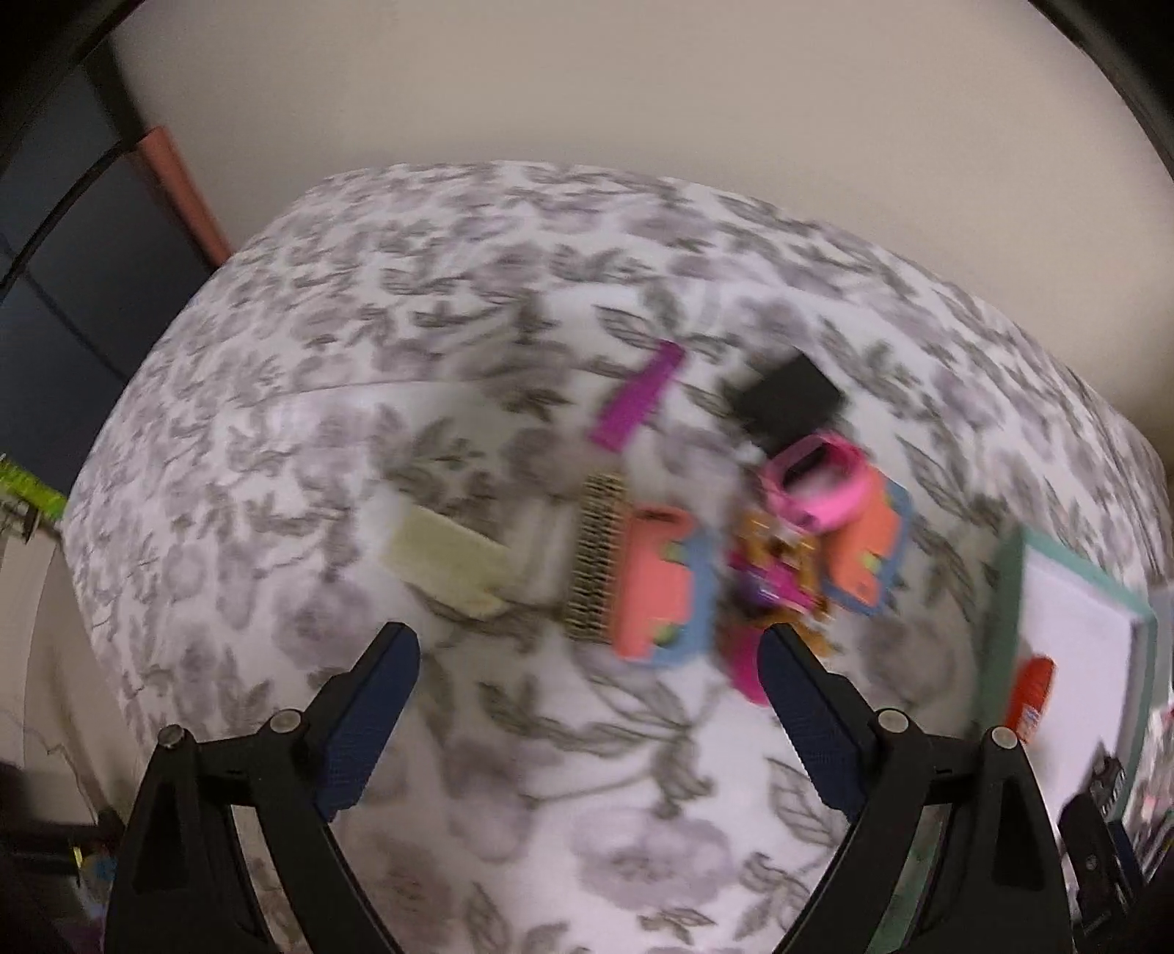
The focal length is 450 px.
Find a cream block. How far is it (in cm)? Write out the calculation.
Pixel: (447, 561)
Edge pixels: (436, 600), (470, 530)
Apparent size = √((470 - 436)² + (600 - 530)²) = 78 px
Actual size ≈ 4.1 cm
Distance from the camera = focal length · actual size / apparent size = 450 · 4.1 / 78 = 23.7 cm
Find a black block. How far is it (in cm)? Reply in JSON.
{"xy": [788, 395], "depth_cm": 21.4}
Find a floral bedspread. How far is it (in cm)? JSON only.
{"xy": [440, 310], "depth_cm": 30.3}
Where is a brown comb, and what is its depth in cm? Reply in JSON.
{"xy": [596, 554], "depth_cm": 20.3}
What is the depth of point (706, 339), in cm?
26.6
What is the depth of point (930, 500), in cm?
20.9
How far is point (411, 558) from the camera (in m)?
0.227
